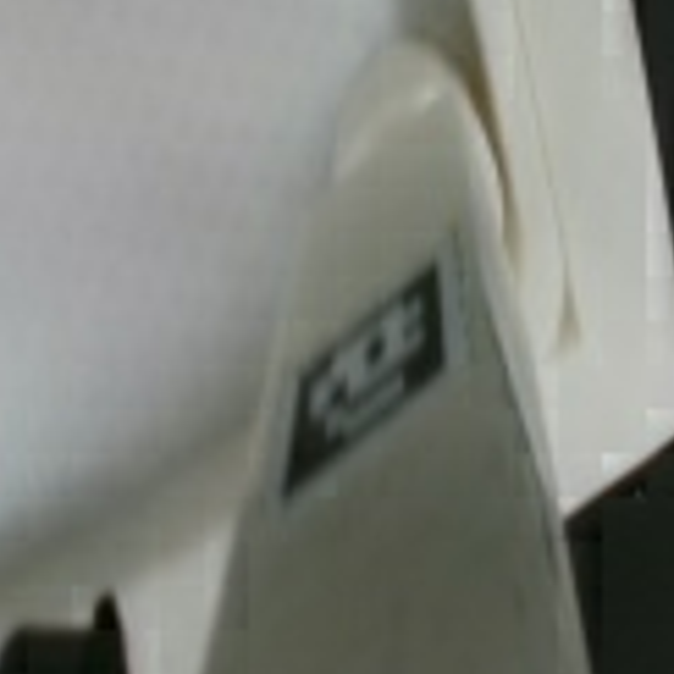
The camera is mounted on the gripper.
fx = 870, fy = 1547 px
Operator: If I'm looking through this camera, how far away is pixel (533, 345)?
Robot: Approximately 17.0 cm.
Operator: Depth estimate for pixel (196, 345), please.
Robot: Approximately 19.7 cm.
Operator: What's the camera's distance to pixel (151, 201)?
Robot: Approximately 19.0 cm.
